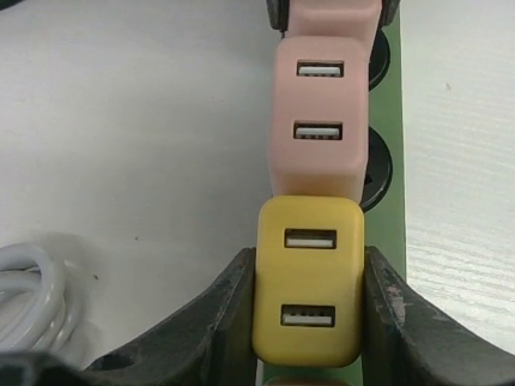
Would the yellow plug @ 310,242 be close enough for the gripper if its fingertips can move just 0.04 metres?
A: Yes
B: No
A

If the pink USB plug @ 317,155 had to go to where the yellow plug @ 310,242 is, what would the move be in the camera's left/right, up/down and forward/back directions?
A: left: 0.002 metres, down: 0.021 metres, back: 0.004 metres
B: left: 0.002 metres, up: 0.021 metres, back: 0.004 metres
A

